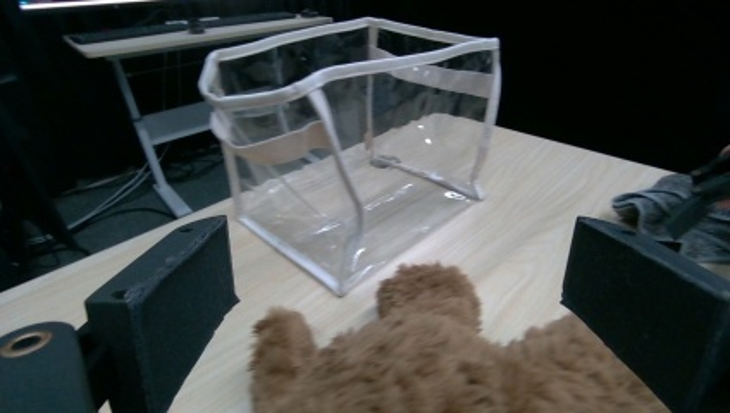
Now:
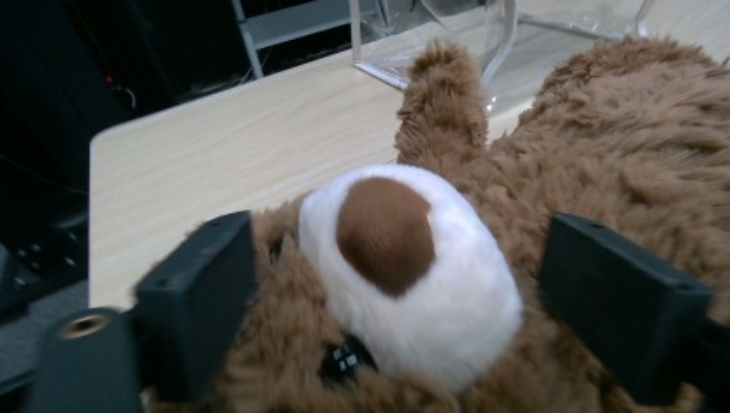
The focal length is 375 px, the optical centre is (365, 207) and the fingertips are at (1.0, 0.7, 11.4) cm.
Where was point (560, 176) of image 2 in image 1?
out of view
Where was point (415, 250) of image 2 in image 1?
out of view
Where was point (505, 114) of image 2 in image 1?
[370, 280]
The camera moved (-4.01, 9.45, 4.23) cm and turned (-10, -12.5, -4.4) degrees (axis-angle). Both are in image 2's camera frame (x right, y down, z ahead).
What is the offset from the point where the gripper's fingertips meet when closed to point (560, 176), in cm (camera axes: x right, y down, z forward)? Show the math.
Match in image 1: out of view, so can't triangulate
Estimated depth ≈ 12.8 cm
Right of the camera = (x - centre x) * depth / focal length = (560 - 365) * 12.8 / 375 = 6.7 cm
Down from the camera = (y - centre y) * depth / focal length = (176 - 207) * 12.8 / 375 = -1.1 cm
From the fingertips = (right, down, depth) - fingertips = (6.7, -1.1, 12.8) - (1.0, 0.7, 11.4) = (5.7, -1.8, 1.4) cm
Is that point where the fingertips would close? no
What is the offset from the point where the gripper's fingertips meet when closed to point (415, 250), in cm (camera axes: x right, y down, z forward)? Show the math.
Match in image 1: out of view, so can't triangulate
Estimated depth ≈ 8.7 cm
Right of the camera = (x - centre x) * depth / focal length = (415 - 365) * 8.7 / 375 = 1.2 cm
Down from the camera = (y - centre y) * depth / focal length = (250 - 207) * 8.7 / 375 = 1.0 cm
From the fingertips = (right, down, depth) - fingertips = (1.2, 1.0, 8.7) - (1.0, 0.7, 11.4) = (0.2, 0.3, -2.7) cm
Is that point where the fingertips would close? maybe
